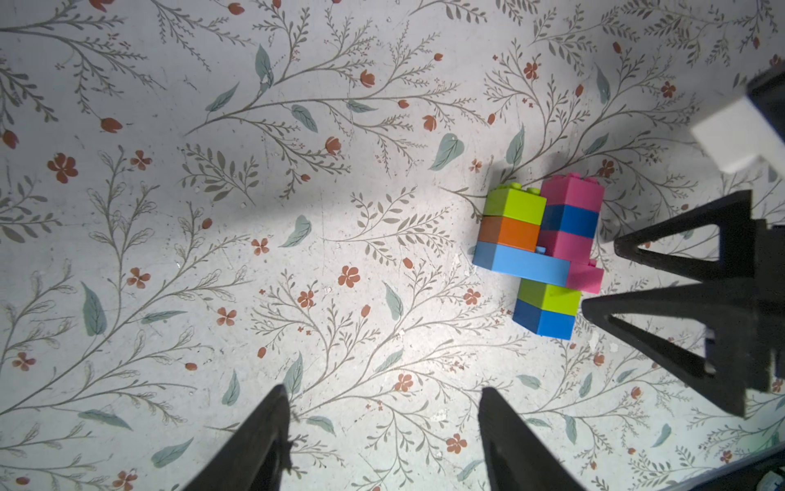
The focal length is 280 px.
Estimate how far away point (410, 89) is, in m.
0.212
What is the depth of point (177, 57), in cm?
18.4
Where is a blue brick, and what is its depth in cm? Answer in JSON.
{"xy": [519, 263], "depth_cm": 20.4}
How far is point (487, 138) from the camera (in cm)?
22.5
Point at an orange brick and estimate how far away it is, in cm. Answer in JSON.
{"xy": [503, 230], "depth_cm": 20.0}
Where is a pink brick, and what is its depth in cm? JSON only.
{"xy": [573, 191], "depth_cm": 20.7}
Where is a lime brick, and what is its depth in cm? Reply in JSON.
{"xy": [549, 297], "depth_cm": 21.1}
